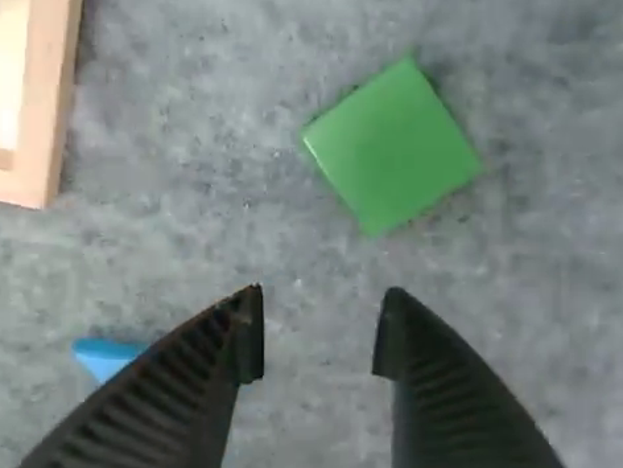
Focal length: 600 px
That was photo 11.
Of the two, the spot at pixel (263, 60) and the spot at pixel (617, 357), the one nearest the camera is the spot at pixel (263, 60).
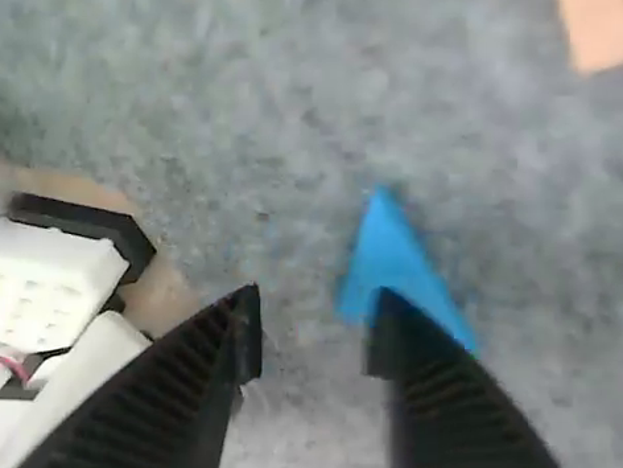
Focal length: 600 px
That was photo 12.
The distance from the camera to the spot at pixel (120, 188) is 15 centimetres.
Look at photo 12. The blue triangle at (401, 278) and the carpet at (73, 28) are 9 centimetres apart.
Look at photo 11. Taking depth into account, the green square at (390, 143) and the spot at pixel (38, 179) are 9 centimetres apart.
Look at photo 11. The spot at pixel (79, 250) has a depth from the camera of 17 centimetres.
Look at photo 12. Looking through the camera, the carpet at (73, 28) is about 12 centimetres away.
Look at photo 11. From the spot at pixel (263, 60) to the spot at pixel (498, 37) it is 6 centimetres.
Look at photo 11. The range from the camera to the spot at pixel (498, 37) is 15 centimetres.
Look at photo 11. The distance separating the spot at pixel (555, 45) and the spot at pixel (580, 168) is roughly 4 centimetres.
